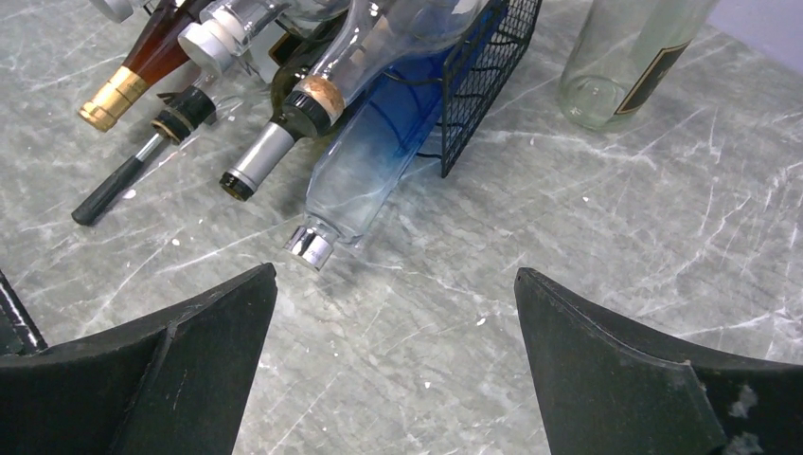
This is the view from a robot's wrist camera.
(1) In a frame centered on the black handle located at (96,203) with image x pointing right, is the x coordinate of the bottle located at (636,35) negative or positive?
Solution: positive
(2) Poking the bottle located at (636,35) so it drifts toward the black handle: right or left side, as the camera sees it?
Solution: right
